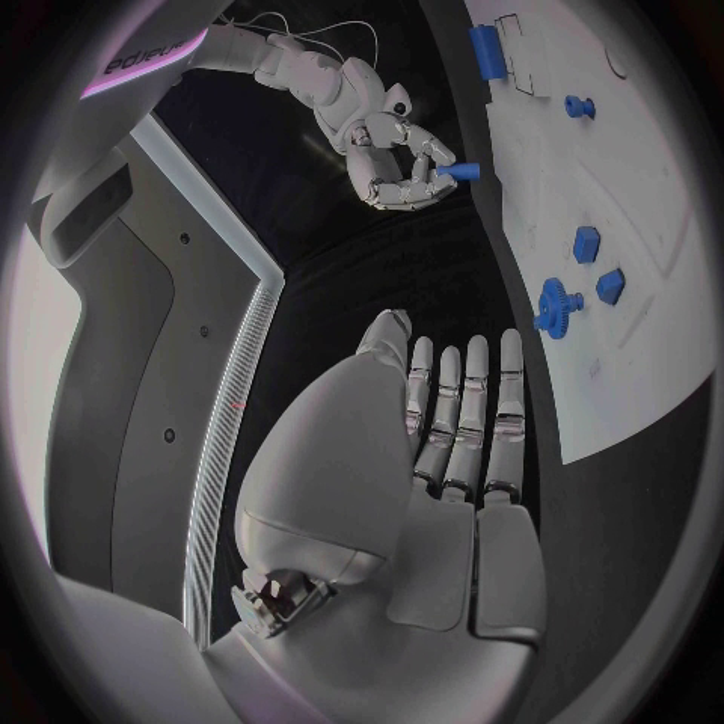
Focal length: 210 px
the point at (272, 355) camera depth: 56.8 inches.
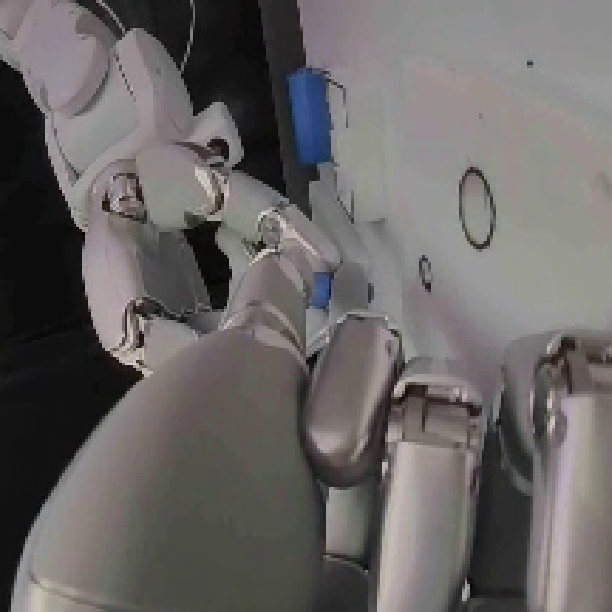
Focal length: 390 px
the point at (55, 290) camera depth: 53.8 inches.
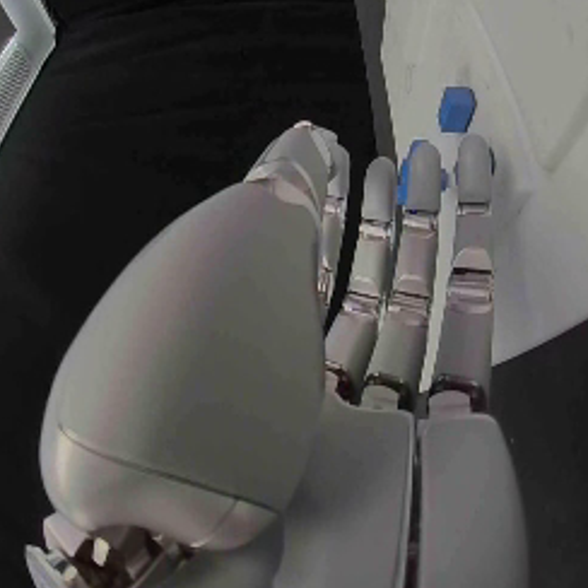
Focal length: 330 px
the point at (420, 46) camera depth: 9.8 inches.
